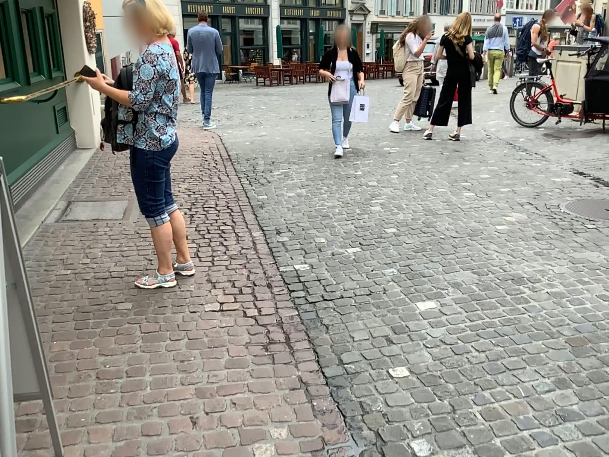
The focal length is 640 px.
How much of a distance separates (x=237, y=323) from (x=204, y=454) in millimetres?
1140

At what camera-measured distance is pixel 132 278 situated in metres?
4.00

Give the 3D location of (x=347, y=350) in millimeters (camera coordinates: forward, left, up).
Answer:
(3087, -209, -593)

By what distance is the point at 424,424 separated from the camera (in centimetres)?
246

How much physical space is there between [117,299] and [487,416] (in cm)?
219

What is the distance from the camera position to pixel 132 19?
11.4ft

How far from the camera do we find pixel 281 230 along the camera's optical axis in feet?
16.0

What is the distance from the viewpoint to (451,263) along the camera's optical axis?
4073 millimetres

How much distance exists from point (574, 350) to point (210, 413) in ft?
5.48

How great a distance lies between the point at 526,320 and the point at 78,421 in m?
2.17

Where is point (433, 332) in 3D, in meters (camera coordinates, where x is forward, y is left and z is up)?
(3.19, -0.65, -0.52)

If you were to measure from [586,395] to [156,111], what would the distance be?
101 inches

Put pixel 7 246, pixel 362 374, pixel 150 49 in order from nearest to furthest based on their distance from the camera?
pixel 7 246
pixel 362 374
pixel 150 49

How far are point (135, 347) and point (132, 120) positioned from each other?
1.29 meters

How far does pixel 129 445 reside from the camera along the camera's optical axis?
2333mm

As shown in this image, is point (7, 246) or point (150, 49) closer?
point (7, 246)

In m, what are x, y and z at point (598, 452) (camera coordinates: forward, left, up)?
(2.22, -1.03, -0.78)

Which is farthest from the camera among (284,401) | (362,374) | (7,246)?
(362,374)

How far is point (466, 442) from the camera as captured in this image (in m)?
2.33

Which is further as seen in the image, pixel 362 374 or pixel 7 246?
pixel 362 374

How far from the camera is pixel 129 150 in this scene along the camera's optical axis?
3.73m

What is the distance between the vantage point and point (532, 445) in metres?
2.28
